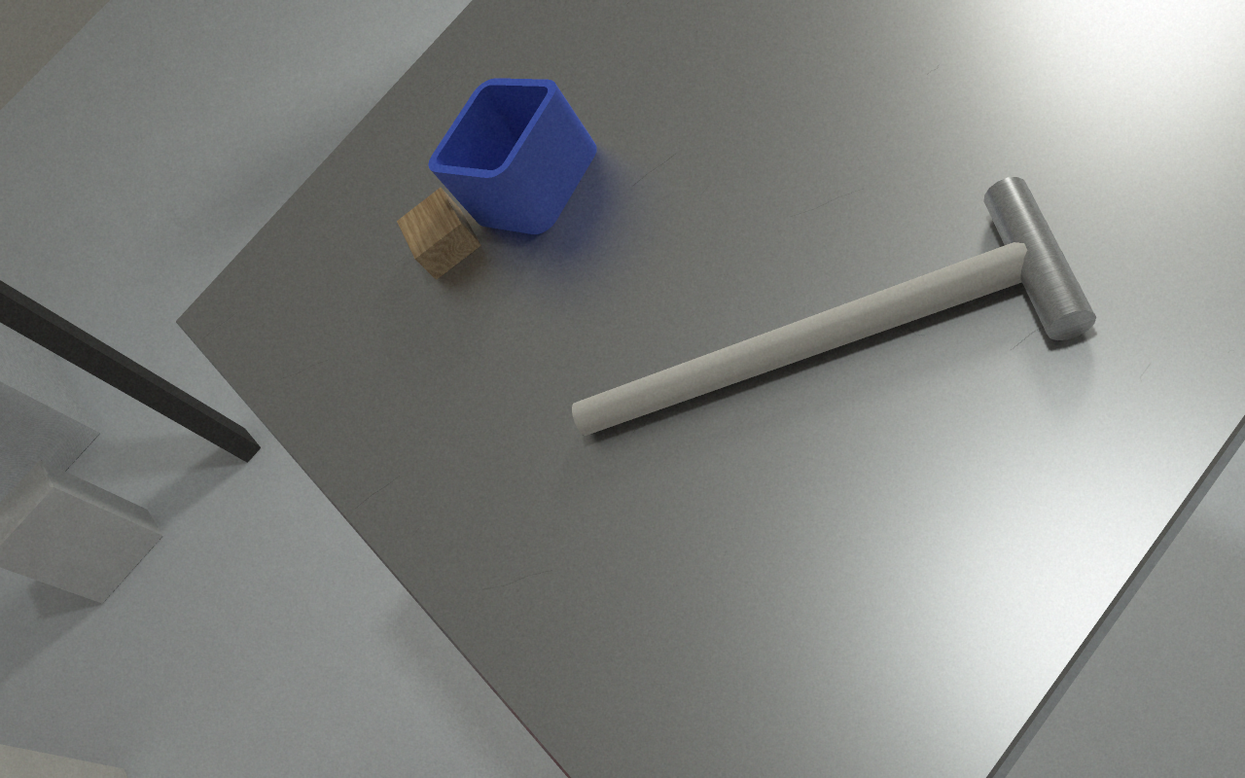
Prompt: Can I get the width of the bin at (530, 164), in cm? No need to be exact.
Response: 12 centimeters

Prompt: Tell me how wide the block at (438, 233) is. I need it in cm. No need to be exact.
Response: 6 centimeters

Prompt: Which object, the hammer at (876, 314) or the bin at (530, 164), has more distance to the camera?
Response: the bin

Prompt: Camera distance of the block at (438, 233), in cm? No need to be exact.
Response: 79 centimeters

